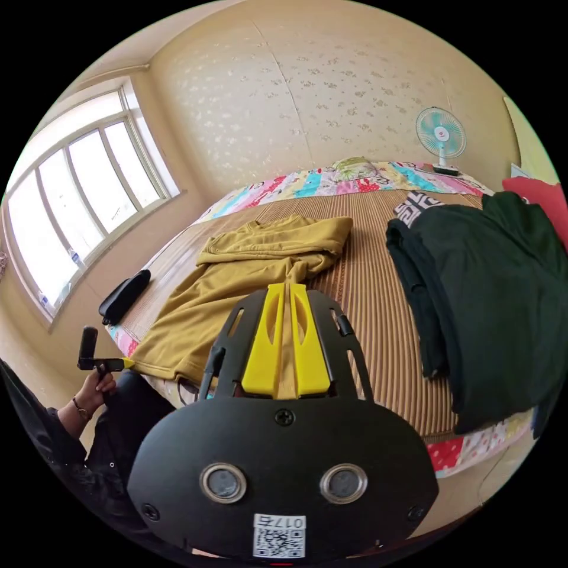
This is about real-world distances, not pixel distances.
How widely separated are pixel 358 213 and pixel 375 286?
1.385ft

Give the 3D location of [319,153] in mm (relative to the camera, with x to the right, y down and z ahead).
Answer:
(390, -1420, 1373)

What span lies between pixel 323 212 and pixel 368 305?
1.804ft

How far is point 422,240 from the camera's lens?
21.6cm

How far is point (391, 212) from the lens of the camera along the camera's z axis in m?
0.536

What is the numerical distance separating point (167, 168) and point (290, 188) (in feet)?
6.000

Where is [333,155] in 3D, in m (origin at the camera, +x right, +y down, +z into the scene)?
(0.532, -1.381, 1.339)

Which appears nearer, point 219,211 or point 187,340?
point 187,340

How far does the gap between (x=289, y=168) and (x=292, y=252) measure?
5.554 ft

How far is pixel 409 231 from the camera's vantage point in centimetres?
25.8

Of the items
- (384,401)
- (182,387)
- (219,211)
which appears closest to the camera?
(384,401)

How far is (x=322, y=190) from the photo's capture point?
96.8 cm

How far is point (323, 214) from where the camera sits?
0.693 meters

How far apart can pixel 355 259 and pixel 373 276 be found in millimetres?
79

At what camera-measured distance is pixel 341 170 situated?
3.740ft

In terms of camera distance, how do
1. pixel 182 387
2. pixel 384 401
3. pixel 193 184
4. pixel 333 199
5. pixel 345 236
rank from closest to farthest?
pixel 384 401 < pixel 182 387 < pixel 345 236 < pixel 333 199 < pixel 193 184

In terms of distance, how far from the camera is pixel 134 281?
0.717 metres

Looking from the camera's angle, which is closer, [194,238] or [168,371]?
[168,371]

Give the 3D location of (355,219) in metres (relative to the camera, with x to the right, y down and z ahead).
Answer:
(0.285, -0.269, 0.580)

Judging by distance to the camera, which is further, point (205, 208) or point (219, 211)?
point (205, 208)

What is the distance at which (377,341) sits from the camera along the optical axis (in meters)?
0.260

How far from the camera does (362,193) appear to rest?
2.491 ft

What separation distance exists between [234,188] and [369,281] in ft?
7.521
